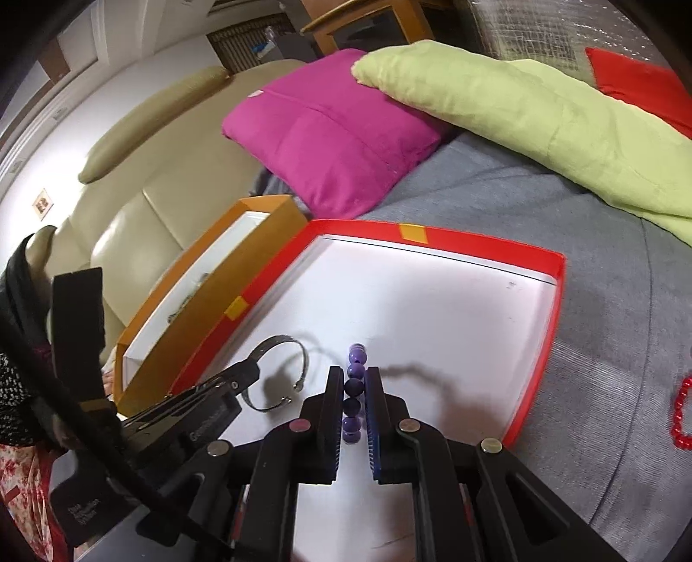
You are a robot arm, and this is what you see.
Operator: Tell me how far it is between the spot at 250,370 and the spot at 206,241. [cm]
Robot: 32.8 cm
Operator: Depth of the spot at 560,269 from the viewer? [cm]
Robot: 13.2 cm
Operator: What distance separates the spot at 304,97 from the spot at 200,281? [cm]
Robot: 34.6 cm
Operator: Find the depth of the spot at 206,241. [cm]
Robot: 40.9 cm
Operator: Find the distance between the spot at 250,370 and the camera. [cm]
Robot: 18.5 cm
